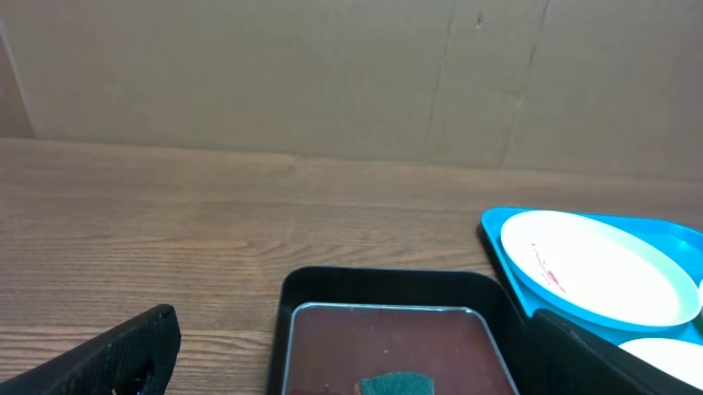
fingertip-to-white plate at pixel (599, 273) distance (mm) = 405
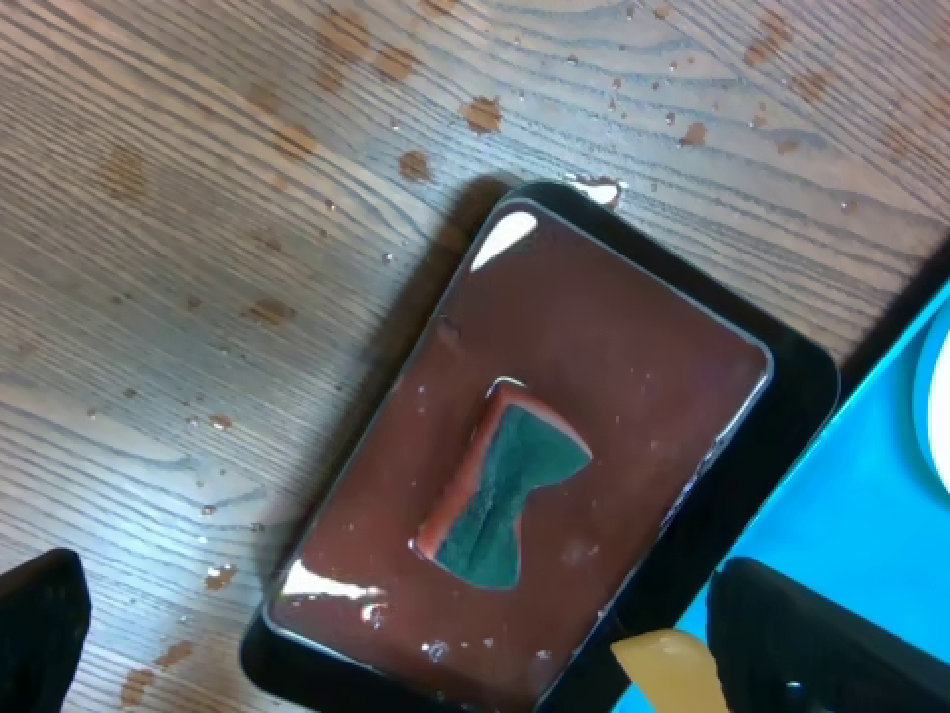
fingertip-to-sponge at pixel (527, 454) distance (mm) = 234
